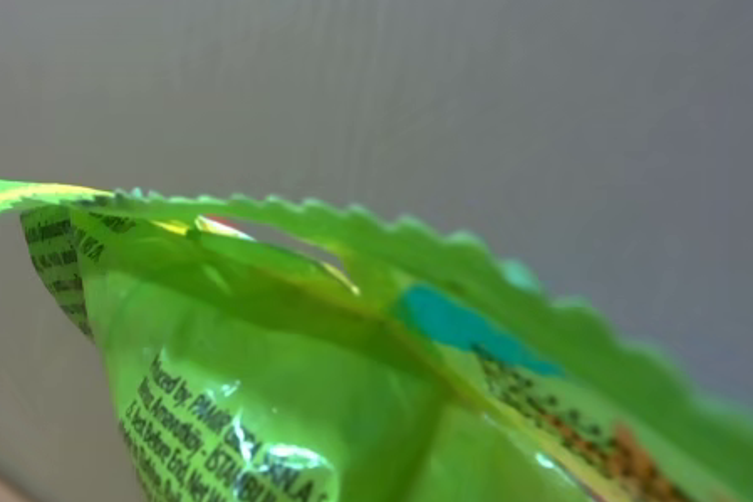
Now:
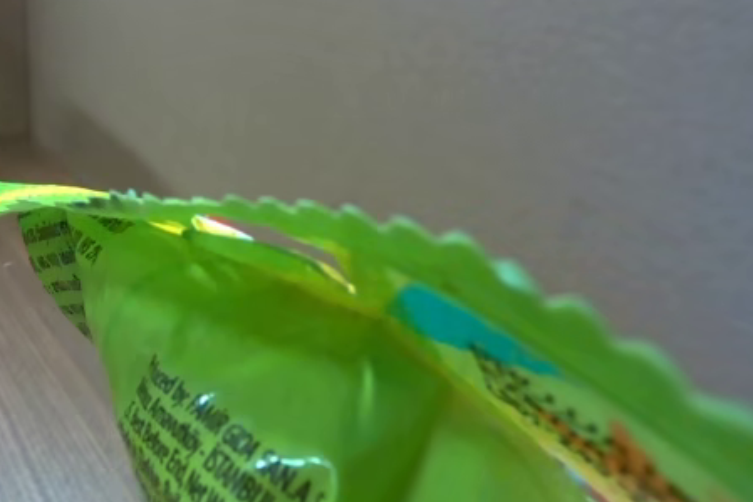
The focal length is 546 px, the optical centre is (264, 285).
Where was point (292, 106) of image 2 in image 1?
[2, 251]
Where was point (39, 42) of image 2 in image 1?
out of view
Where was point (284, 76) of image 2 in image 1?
out of view
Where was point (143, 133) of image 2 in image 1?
out of view
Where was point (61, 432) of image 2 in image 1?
out of view
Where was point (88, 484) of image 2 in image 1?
out of view
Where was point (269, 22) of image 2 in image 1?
out of view
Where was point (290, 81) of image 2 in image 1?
out of view
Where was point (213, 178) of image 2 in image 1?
out of view
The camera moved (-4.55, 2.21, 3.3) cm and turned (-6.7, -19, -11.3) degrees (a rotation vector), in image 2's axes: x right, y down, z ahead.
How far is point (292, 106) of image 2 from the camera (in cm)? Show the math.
In image 1: (2, 251)
Lens distortion: small
Corrected for the turn = (2, 251) rotated by (6.7, 19, 11.3) degrees = (214, 162)
Parallax in x = 214 - 292 = -78 px
Pixels from centre = 214 - 264 = -50 px
Depth = (focal length * move right - pixels from centre * move ahead) / parallax = (546 * (-4.55) - (-50) * 3.3) / (-78) = (-2484.3 - (-165)) / (-78) = -2319.3 / (-78) = 29.7 cm
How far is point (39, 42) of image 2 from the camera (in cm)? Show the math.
In image 1: out of view, so can't triangulate
Estimated depth ≈ 63.4 cm
